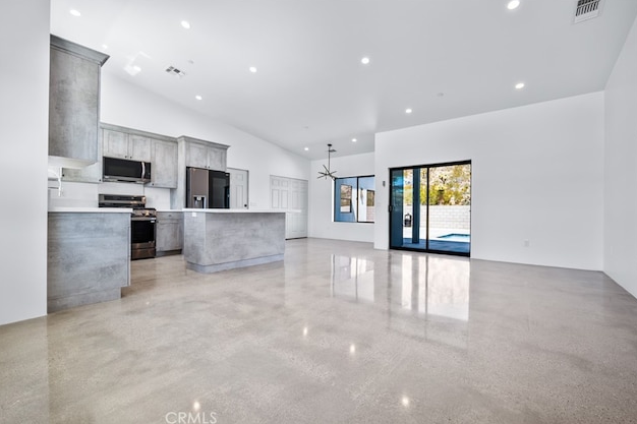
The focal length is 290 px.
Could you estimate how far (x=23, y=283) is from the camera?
7.86 feet

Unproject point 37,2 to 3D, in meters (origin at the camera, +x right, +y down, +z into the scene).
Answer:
(-2.42, -1.81, 2.43)

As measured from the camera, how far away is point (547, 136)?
5.32m

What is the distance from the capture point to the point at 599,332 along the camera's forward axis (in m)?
2.32

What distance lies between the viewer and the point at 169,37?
4.50 metres

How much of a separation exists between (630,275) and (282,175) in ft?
26.3

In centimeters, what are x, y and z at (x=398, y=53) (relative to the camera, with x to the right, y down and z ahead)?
(120, -239, 429)

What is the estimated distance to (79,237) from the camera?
2.76 metres

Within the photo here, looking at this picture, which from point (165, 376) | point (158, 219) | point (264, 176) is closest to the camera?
point (165, 376)

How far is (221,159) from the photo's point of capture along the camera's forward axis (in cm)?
732

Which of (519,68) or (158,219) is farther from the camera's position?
(158,219)

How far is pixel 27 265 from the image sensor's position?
2409 millimetres

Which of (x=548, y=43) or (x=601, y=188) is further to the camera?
(x=601, y=188)

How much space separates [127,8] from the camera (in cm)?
406

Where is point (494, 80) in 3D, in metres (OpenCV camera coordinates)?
(2.94, -2.20, 4.78)

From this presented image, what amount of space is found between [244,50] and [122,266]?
366cm

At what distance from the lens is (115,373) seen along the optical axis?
164 cm

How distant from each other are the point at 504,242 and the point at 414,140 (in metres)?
2.98

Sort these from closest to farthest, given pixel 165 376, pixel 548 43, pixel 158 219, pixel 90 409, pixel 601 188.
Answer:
pixel 90 409 < pixel 165 376 < pixel 548 43 < pixel 601 188 < pixel 158 219

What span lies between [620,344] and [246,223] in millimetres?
4471

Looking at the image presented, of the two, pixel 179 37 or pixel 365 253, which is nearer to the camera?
pixel 179 37

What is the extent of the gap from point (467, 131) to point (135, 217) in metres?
7.18

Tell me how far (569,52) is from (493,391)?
4780 mm
